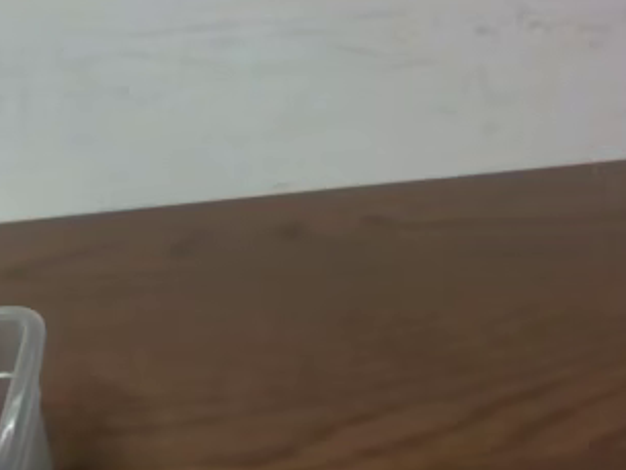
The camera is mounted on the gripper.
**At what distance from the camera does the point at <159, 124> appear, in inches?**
22.7 in

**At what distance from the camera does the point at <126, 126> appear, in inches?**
22.5 in

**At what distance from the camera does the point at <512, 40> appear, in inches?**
24.2 in

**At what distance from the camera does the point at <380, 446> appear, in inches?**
13.5 in

